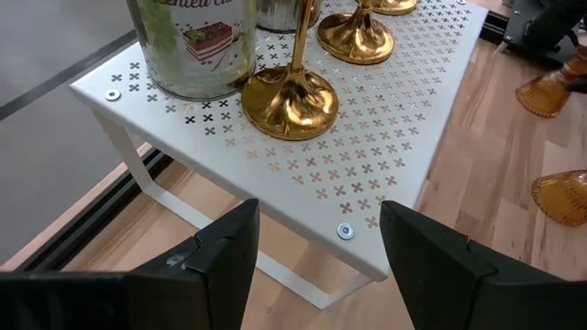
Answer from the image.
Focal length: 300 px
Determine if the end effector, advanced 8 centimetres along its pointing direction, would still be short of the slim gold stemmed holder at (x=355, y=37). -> Yes
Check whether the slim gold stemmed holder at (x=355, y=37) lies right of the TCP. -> Yes
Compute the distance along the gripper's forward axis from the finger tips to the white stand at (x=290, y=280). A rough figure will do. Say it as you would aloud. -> Fourteen centimetres
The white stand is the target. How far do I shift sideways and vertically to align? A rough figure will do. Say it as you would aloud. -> Left by two centimetres and down by fifteen centimetres
